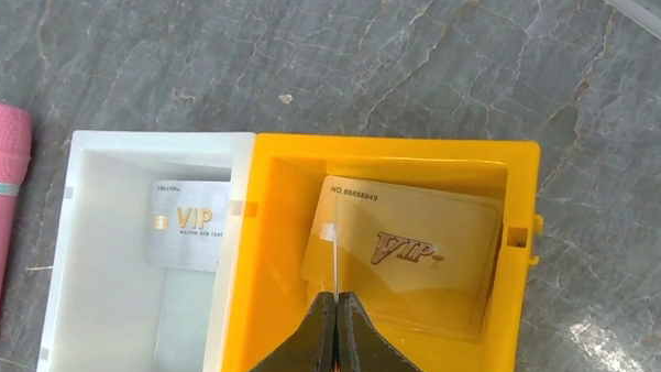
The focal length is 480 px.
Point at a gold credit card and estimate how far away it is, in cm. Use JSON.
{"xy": [417, 233], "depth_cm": 21.9}
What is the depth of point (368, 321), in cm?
11.5
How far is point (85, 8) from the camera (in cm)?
38.6
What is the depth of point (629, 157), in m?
0.23
